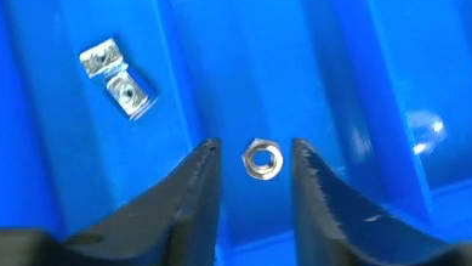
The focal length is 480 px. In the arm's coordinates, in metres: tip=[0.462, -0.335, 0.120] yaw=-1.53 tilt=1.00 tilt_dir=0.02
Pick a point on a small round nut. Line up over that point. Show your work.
Small round nut: pixel (257, 170)
Spot straight below the gripper: (250, 150)
Offset right in the picture ≈ 0.004 m
Offset up in the picture ≈ -0.009 m
Picture right, in the arm's axes = (cos(yaw), sin(yaw)) = (cos(-1.53), sin(-1.53)) = (0.041, -0.999)
Picture up, in the arm's axes = (-sin(yaw), cos(yaw)) = (0.999, 0.041)
Move = offset right × picture right + offset up × picture up = 0.004 × (0.041, -0.999) + (-0.009) × (0.999, 0.041) = (-0.009, -0.004) m
New position = tip + move = (0.462, -0.335) + (-0.009, -0.004) = (0.453, -0.339) m
Distance to move = √((-0.009)² + (-0.004)²) = 0.010 m
Lined up to begin with (within 0.02 m)? 0.010 < 0.02, so yes
